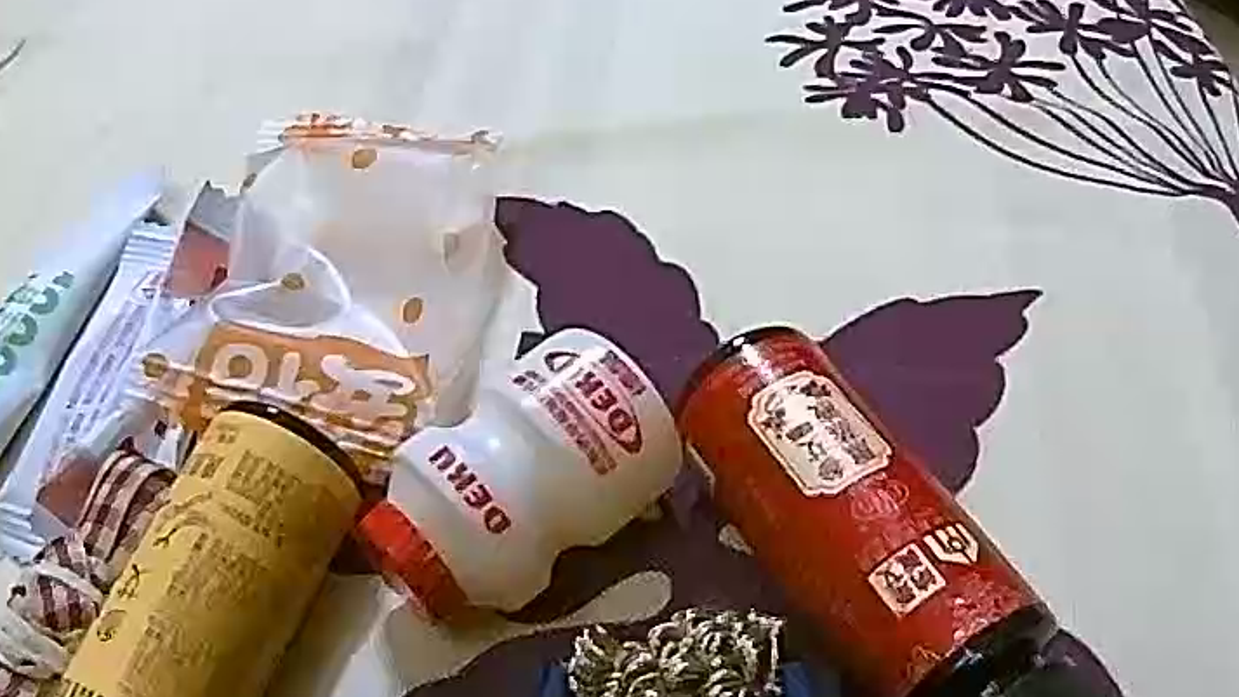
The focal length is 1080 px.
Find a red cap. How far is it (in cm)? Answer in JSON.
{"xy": [409, 564], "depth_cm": 12.7}
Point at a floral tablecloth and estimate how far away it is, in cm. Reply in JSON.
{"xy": [850, 87], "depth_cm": 21.0}
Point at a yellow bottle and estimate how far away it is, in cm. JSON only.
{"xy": [207, 609], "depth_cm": 11.8}
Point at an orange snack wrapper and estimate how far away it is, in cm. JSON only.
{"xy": [346, 278], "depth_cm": 16.0}
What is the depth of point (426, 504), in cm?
12.6
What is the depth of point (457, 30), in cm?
23.9
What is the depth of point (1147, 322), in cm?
16.5
